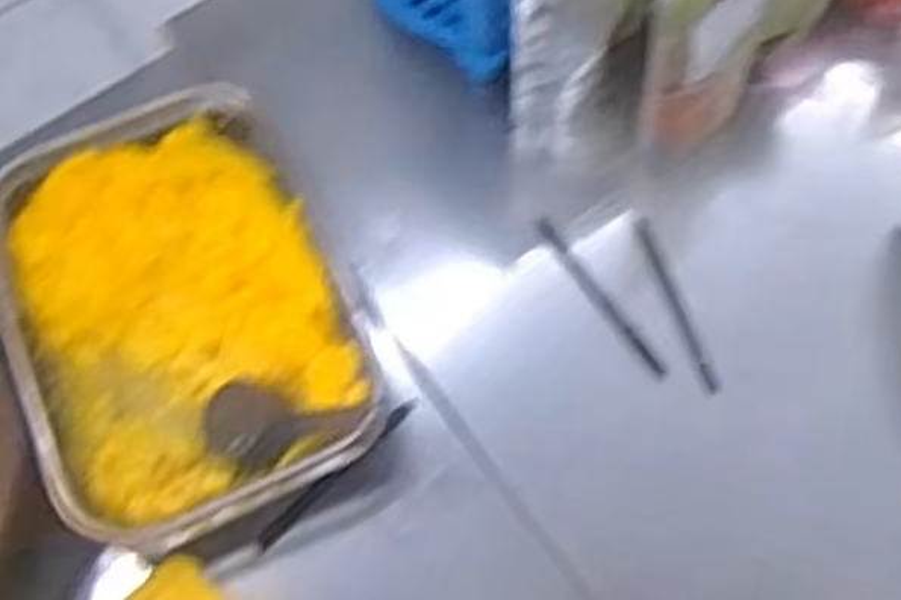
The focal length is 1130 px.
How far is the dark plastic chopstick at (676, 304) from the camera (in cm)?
82.5
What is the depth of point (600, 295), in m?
0.82
